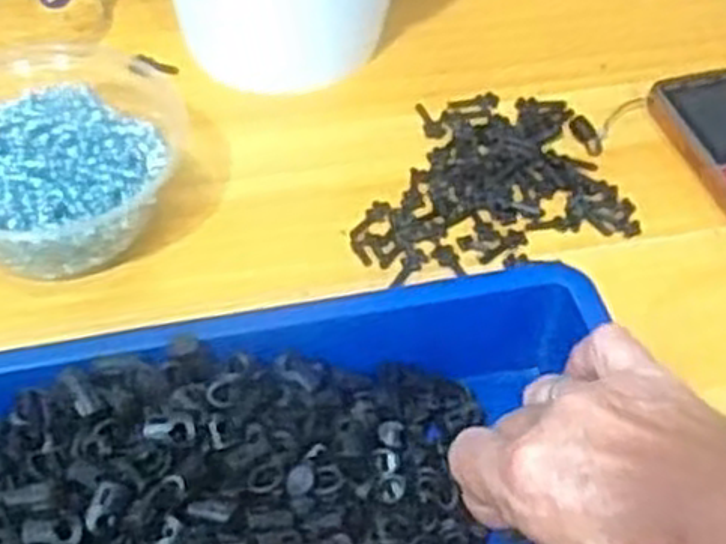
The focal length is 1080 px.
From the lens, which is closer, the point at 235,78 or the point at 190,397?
the point at 190,397

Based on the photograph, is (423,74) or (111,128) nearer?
(111,128)

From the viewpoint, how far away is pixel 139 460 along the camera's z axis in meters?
0.393

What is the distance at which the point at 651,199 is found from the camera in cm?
58.5

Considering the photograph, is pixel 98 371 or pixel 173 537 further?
pixel 98 371

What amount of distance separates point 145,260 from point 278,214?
0.250 feet

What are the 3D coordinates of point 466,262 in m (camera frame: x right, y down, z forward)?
(0.053, -0.005, 0.554)

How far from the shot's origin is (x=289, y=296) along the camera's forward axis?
53.4 centimetres

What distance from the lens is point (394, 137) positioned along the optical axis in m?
0.610

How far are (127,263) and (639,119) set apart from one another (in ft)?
0.983

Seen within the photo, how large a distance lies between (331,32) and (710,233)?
0.779 feet

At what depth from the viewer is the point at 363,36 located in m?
0.637

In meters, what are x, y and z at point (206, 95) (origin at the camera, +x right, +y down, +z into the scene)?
(-0.092, -0.103, 0.627)

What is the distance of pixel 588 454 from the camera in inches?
13.93

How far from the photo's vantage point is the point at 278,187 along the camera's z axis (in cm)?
58.5

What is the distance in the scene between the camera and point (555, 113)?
2.051 ft

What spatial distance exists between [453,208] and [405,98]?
94 millimetres

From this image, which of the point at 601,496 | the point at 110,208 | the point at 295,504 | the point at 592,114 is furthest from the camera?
the point at 592,114

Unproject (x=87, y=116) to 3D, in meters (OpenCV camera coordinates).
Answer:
(-0.137, -0.078, 0.533)

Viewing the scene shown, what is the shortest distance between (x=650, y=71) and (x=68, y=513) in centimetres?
44.1

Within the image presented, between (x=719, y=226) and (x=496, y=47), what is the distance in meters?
0.181

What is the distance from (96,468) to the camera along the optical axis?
15.24 inches

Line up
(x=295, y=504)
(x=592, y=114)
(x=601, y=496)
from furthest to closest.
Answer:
(x=592, y=114) → (x=295, y=504) → (x=601, y=496)
